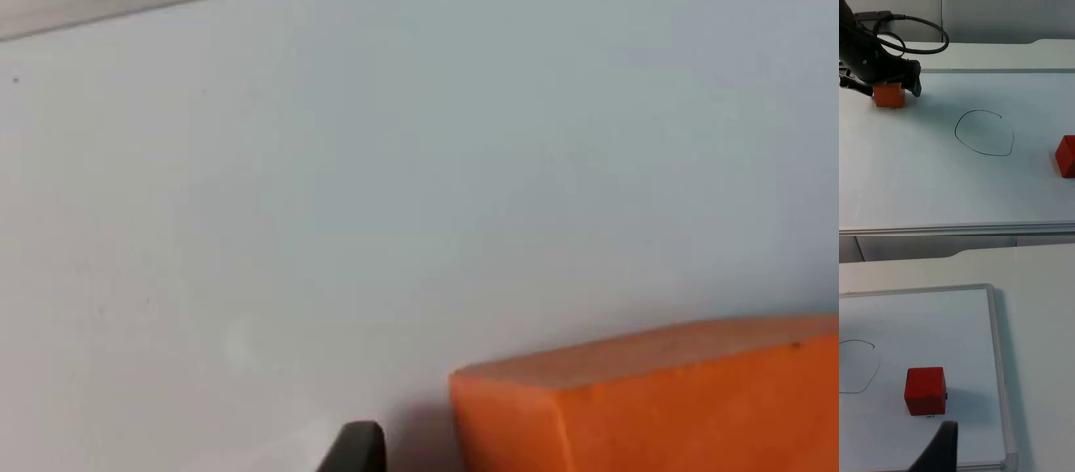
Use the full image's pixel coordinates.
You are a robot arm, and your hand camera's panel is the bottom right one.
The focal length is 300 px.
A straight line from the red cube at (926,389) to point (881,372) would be 13 centimetres long.
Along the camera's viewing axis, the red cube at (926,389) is 39 centimetres out.
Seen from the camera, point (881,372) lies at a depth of 49 centimetres.
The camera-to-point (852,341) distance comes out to 55 centimetres.
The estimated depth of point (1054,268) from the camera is 65 centimetres.
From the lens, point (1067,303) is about 57 centimetres away.
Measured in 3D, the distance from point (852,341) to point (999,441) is 32 centimetres.
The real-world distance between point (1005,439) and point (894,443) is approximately 15 centimetres.
